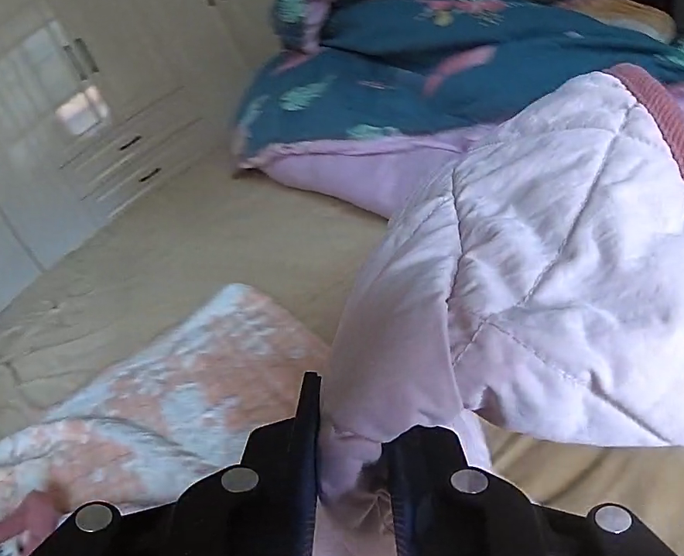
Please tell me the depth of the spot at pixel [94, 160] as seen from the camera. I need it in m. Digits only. 2.19
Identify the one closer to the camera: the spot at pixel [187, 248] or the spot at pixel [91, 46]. spot at pixel [187, 248]
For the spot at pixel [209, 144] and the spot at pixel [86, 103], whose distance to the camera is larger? spot at pixel [209, 144]
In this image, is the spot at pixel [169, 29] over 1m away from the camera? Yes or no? Yes
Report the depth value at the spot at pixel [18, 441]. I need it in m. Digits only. 0.55
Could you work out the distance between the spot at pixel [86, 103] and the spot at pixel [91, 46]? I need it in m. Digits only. 0.30
